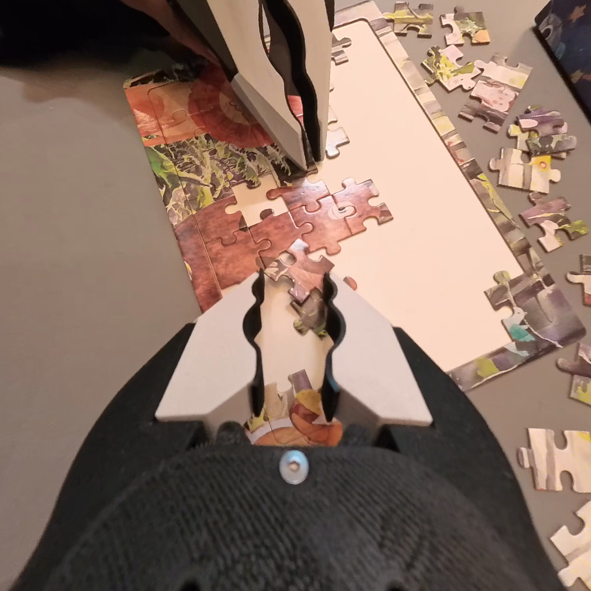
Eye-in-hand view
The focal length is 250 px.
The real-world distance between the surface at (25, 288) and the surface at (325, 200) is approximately 209 mm.
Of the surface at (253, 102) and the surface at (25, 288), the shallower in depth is the surface at (253, 102).
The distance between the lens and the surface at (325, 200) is 174 mm.
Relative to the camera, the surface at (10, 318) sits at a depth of 160 mm.
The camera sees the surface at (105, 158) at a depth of 182 mm.
